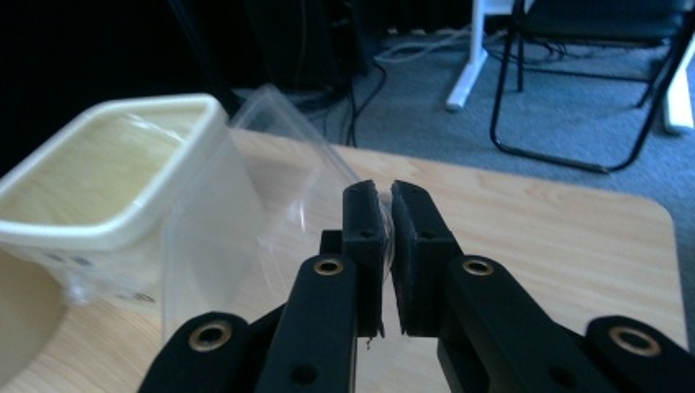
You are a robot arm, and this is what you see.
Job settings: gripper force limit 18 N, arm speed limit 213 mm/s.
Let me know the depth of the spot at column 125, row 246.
0.231 m
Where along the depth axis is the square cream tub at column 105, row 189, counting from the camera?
0.359 m
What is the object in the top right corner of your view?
It is a dark chair with a black metal frame.
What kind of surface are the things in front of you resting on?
They are resting on a light wood-look tabletop.
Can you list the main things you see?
Tub, clear plastic piece, table, chair, cables
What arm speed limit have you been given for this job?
213 mm/s
